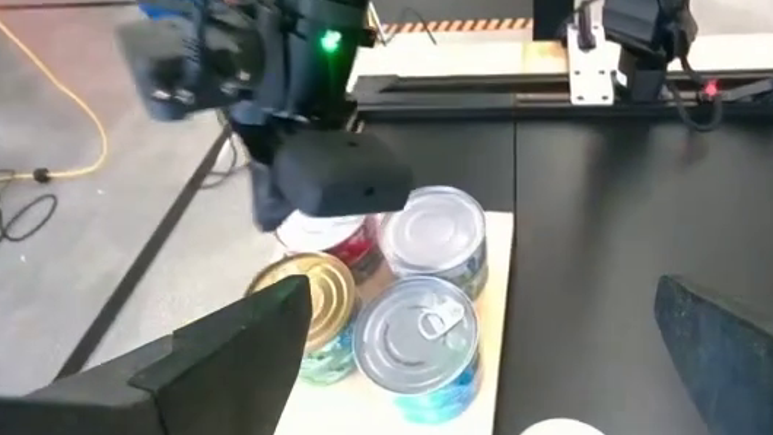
> The tin at (417, 358): how wide?
9.8 centimeters, roughly.
> What distance separates the silver lid at (308, 234) from the camera?
The camera is 38.7 centimeters from the silver lid at (308, 234).
> Need depth of the gold lid at (327, 273) from the camera.
I'd say 35.4 centimeters.
> Quick one: depth of the tin at (417, 358)?
Close to 30.5 centimeters.
